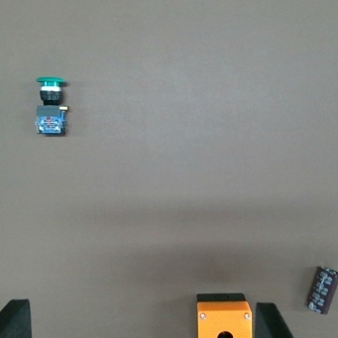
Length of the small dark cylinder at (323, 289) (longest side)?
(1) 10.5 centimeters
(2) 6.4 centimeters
2
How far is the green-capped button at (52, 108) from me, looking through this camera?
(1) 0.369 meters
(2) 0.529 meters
2
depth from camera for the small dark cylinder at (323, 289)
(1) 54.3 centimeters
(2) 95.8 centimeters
1
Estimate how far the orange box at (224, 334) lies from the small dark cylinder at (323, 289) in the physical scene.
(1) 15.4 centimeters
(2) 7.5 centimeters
1
